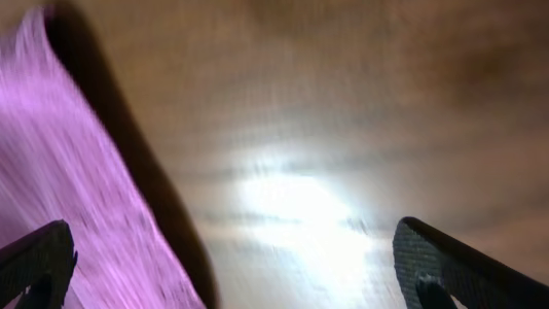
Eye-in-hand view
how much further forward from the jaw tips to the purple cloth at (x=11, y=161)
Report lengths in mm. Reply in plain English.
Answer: Estimated 136 millimetres.
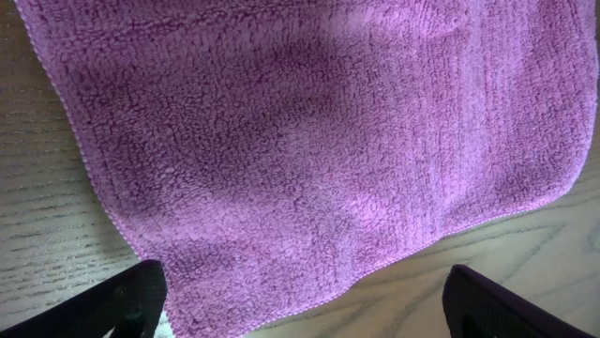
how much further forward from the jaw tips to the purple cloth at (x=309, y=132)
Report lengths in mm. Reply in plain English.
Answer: Estimated 69 millimetres.
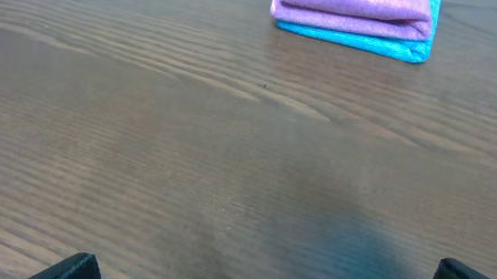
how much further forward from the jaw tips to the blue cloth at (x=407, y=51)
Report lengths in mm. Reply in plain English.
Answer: Estimated 288 millimetres.
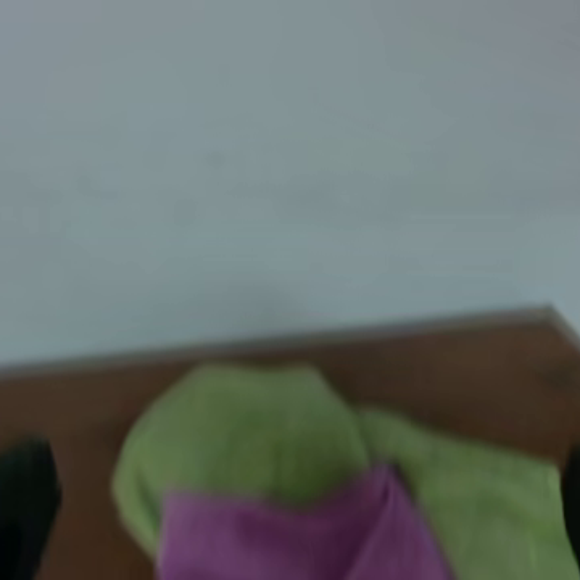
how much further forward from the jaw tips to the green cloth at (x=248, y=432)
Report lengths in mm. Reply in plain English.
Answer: Estimated 205 millimetres.
